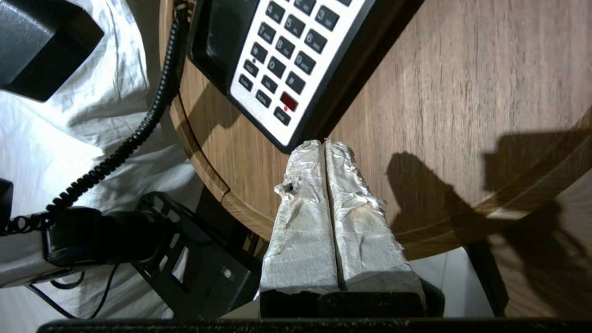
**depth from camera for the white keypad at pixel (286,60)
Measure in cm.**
20.6 cm.

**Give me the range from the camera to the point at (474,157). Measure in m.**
0.182 m.

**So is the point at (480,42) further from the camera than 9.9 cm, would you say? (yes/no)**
Yes.

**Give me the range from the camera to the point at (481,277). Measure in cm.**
48.4 cm.

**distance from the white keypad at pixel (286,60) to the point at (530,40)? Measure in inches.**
5.6 in.

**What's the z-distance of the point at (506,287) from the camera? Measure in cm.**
68.7 cm.

